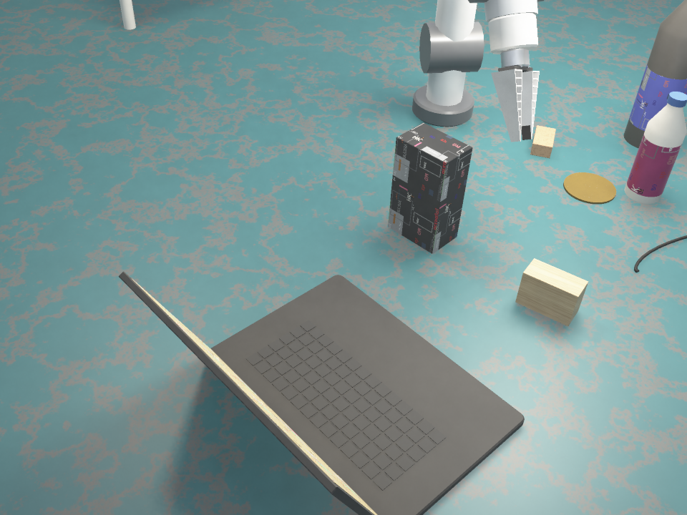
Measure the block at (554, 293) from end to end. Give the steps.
Actual size ≈ 8.9 cm
Opposite edges: (521, 279), (579, 304)
Size in pixels = sqrt((579 - 521)^2 + (304 - 279)^2) = 63 px
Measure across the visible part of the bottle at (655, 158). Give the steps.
Actual size ≈ 20.2 cm
Opposite edges: (640, 201), (680, 92)
Size in pixels = sqrt((680 - 640)^2 + (201 - 92)^2) = 116 px
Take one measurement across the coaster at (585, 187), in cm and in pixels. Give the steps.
Actual size ≈ 9.3 cm
Opposite edges: (563, 183), (615, 193)
Size in pixels = sqrt((615 - 563)^2 + (193 - 183)^2) = 53 px
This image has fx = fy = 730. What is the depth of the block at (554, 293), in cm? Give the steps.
Distance from the camera = focal length * actual size / size in pixels = 730 * 8.9 / 63 = 103.1 cm
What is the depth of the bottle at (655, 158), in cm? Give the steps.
Distance from the camera = focal length * actual size / size in pixels = 730 * 20.2 / 116 = 127.1 cm
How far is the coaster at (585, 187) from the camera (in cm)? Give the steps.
Distance from the camera = focal length * actual size / size in pixels = 730 * 9.3 / 53 = 128.1 cm
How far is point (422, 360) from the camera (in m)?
0.994
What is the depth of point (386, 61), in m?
1.694
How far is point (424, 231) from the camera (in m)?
1.169
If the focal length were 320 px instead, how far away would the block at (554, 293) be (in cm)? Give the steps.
Distance from the camera = focal length * actual size / size in pixels = 320 * 8.9 / 63 = 45.2 cm
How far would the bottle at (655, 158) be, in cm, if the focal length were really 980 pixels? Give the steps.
Distance from the camera = focal length * actual size / size in pixels = 980 * 20.2 / 116 = 170.7 cm
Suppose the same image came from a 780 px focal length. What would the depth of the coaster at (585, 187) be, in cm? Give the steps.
Distance from the camera = focal length * actual size / size in pixels = 780 * 9.3 / 53 = 136.9 cm
